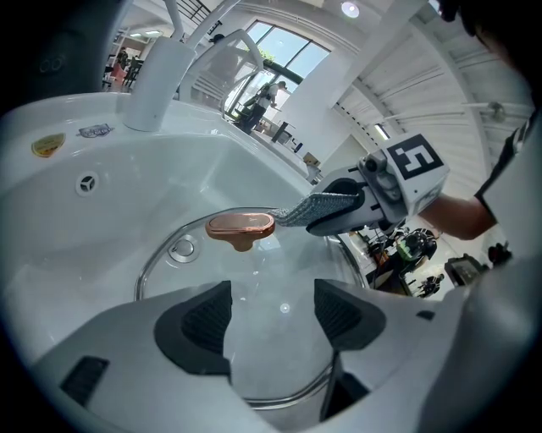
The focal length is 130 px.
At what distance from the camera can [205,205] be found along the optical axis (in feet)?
0.962

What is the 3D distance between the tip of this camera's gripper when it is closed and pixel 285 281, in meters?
0.188

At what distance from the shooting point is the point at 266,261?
0.289 meters

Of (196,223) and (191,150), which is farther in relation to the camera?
(196,223)

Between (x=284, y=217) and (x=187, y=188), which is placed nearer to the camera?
(x=284, y=217)

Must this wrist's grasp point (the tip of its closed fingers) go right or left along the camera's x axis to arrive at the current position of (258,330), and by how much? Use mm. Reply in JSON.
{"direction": "left", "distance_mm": 30}

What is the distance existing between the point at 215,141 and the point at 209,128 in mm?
36

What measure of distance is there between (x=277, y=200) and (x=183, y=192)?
22.2cm

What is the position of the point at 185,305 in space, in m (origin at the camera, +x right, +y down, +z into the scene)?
(-0.041, 0.043, 0.046)

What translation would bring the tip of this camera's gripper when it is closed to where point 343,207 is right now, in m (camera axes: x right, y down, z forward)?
(0.087, -0.065, 0.044)

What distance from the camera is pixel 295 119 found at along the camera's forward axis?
10.938ft

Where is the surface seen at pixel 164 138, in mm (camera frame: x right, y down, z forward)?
(-149, -110, 131)

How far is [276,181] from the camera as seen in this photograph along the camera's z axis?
0.314 meters

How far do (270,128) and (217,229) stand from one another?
382.1 cm

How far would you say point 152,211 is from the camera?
17.2cm

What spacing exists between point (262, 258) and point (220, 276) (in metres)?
0.105

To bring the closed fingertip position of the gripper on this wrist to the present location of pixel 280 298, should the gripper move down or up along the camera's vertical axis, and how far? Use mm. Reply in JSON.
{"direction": "down", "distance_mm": 122}

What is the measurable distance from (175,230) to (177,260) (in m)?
0.062

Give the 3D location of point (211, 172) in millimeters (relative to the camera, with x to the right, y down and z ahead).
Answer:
(-152, -114, 298)

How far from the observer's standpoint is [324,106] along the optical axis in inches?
116.15

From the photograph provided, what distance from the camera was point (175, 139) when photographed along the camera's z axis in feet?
0.493

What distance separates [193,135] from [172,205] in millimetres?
138

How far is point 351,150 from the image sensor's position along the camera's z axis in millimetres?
3486

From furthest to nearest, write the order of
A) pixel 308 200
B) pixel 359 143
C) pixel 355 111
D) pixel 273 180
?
pixel 359 143 → pixel 355 111 → pixel 273 180 → pixel 308 200

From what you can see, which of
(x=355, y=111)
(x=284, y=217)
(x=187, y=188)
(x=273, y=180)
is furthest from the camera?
(x=355, y=111)

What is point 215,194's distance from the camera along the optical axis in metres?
0.321
